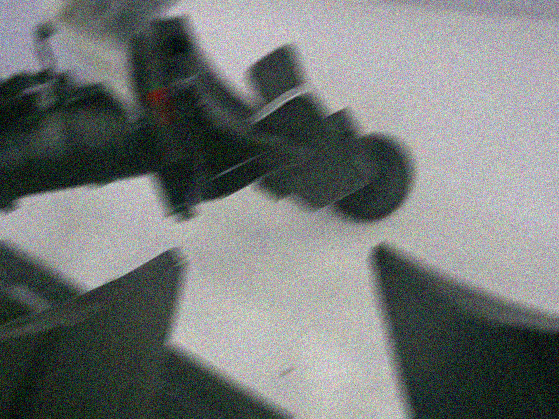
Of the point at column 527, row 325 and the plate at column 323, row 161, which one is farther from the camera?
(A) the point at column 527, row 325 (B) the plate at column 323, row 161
(B)
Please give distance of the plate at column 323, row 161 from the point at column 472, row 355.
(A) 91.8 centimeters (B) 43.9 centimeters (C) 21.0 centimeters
(C)
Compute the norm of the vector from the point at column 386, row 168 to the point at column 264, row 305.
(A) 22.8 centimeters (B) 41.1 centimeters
(A)
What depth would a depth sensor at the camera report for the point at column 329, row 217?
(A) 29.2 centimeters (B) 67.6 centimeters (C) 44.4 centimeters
(C)
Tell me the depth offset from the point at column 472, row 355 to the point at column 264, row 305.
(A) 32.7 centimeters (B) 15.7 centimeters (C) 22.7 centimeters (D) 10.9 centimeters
(A)
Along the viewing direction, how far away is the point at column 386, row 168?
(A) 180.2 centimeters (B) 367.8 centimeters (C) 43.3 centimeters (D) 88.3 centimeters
(C)
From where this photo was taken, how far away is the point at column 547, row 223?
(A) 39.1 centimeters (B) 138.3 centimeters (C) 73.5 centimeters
(A)
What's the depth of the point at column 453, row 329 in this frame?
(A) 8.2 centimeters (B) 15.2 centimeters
(A)
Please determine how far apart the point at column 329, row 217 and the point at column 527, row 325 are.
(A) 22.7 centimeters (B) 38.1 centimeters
(B)
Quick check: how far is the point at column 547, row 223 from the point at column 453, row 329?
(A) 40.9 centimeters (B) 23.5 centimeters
(A)
